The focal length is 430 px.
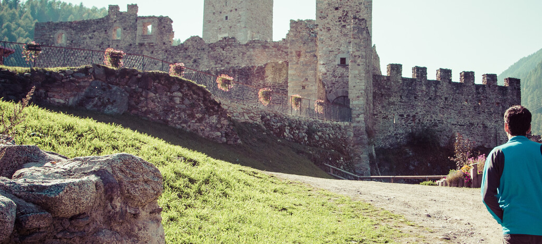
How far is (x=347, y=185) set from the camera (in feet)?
38.1

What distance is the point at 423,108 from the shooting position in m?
27.7

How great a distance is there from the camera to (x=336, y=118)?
21783 mm

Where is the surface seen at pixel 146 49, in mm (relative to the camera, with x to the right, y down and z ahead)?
(-9131, -5568, 34690)

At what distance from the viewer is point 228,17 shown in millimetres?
37505

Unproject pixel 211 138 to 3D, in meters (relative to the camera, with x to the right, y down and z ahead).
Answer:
(-1.88, 0.52, 14.93)

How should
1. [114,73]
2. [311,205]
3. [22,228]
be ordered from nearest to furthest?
[22,228] < [311,205] < [114,73]

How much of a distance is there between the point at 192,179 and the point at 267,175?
3.20 meters

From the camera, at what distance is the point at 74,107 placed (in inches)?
518

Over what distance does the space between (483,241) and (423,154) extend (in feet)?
69.0

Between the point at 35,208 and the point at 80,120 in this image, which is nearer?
the point at 35,208

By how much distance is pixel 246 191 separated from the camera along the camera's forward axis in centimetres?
849

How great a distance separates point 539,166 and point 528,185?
0.18 metres

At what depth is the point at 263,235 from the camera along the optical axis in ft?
20.7

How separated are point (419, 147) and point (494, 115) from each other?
6.89 metres

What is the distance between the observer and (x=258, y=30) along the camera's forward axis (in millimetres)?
37543

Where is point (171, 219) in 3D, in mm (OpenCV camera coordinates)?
(-1319, 1330, 6392)

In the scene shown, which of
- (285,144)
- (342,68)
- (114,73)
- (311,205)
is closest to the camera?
(311,205)

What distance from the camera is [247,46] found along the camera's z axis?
31.5 metres

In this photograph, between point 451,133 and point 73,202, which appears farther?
point 451,133

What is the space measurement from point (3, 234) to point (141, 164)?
107 centimetres

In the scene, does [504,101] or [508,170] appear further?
[504,101]

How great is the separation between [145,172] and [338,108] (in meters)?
18.9
